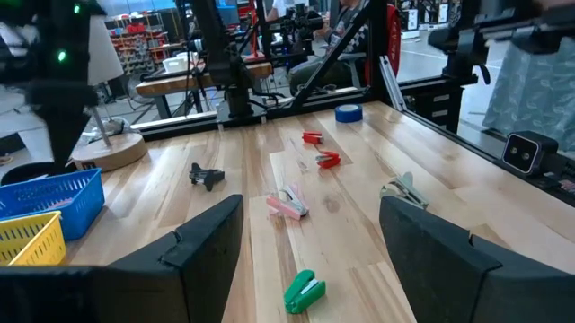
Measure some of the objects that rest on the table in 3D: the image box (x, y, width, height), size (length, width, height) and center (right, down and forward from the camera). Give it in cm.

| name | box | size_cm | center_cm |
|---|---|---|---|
| green stapler | [284, 270, 42, 44] | [3.8, 2.6, 1.7] | [1.3, 12.2, 26.6] |

